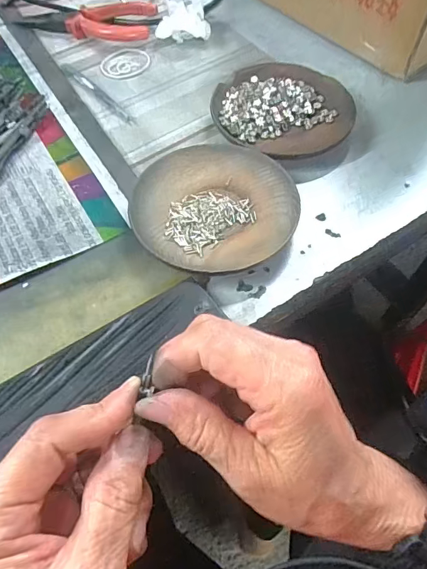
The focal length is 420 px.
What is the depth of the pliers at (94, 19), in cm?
42.5
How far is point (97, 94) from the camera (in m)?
0.376
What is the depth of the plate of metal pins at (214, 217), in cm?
30.2
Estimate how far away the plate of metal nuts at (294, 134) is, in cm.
35.6
